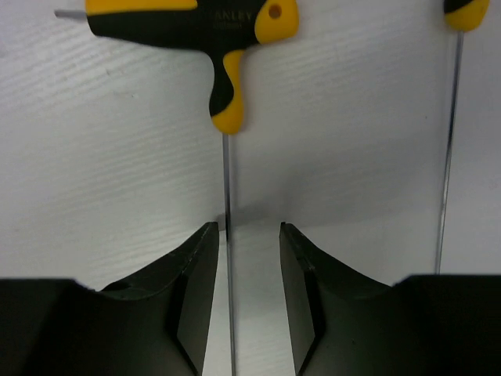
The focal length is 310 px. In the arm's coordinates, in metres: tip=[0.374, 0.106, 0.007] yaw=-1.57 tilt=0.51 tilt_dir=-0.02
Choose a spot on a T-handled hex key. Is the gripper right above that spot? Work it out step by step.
T-handled hex key: pixel (192, 20)
Spot straight below the gripper: (247, 227)
Offset right in the image ≈ -0.019 m
Offset up in the image ≈ 0.089 m
Image right, in the arm's axes = (cos(yaw), sin(yaw)) = (cos(-1.57), sin(-1.57)) = (0.001, -1.000)
Image up, in the arm's axes = (-sin(yaw), cos(yaw)) = (1.000, 0.001)
Move = offset right × image right + offset up × image up = -0.019 × (0.001, -1.000) + 0.089 × (1.000, 0.001) = (0.089, 0.019) m
Target = tip + move = (0.374, 0.106) + (0.089, 0.019) = (0.463, 0.125) m
Distance to move = √(0.089² + 0.019²) = 0.091 m
Lined up (within 0.02 m)? 0.091 ≥ 0.02, so no
